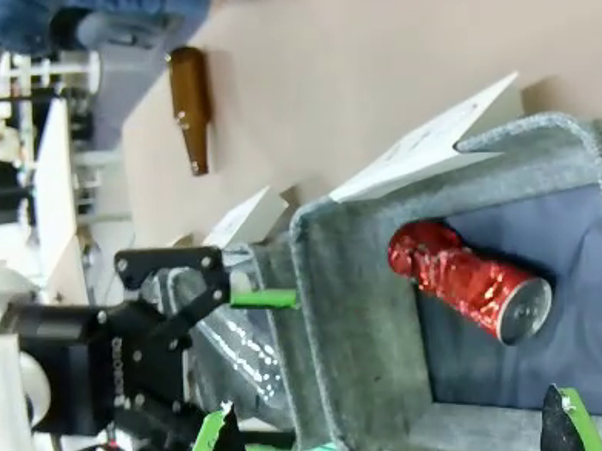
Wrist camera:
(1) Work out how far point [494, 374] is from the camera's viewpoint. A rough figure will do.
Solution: It's 16 inches away.
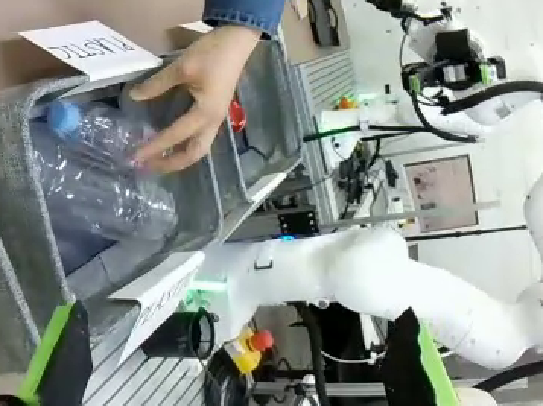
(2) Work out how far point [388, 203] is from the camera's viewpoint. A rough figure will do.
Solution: It's 103 inches away.
